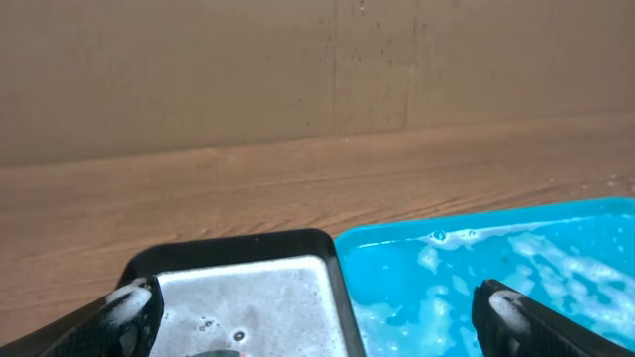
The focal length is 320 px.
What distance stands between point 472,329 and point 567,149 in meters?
0.462

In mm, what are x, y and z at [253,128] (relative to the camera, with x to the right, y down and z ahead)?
(-121, -95, 601)

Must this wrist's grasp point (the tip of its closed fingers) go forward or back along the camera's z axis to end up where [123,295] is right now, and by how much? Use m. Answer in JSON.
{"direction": "back", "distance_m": 0.017}

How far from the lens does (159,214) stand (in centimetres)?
41.7

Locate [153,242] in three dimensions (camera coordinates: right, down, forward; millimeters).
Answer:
(-190, 73, 369)

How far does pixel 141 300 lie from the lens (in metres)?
0.084

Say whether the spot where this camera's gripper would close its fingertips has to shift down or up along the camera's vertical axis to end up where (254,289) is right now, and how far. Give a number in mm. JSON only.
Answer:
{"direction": "down", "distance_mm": 69}

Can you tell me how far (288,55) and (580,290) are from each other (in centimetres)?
50.3

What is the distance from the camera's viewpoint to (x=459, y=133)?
2.071 ft

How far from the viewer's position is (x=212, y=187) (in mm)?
471

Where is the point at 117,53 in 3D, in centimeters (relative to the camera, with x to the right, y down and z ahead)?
(-32.0, -20.1, 50.8)

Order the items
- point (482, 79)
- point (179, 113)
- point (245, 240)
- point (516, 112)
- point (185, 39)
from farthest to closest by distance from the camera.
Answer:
1. point (516, 112)
2. point (482, 79)
3. point (179, 113)
4. point (185, 39)
5. point (245, 240)

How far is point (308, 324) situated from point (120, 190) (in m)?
0.359

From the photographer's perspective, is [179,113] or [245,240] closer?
[245,240]

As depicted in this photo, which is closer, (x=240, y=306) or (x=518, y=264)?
(x=240, y=306)

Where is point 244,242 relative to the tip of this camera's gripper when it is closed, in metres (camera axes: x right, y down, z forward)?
(-0.071, 0.028, 0.219)

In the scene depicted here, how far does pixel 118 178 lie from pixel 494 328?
55.0 cm

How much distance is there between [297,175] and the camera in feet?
1.637

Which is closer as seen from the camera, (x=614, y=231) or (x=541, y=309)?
(x=541, y=309)

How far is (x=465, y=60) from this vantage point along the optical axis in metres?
0.610

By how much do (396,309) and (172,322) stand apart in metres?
0.192

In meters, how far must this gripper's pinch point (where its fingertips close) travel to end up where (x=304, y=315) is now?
0.200

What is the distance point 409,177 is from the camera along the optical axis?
0.489 metres

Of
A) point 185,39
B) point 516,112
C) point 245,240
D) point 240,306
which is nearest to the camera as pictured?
point 240,306

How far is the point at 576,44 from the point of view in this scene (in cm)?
63.2

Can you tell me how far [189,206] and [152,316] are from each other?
0.364 metres

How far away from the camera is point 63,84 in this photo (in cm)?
51.6
